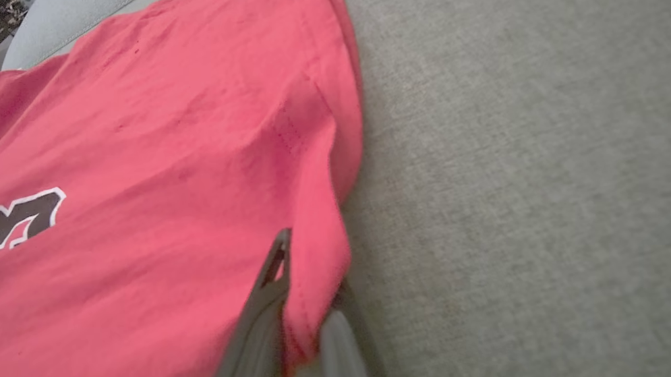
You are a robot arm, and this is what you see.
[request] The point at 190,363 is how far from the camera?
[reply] 8.7 centimetres.
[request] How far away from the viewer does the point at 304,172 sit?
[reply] 10.6 centimetres.
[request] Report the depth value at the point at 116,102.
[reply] 16.5 centimetres.
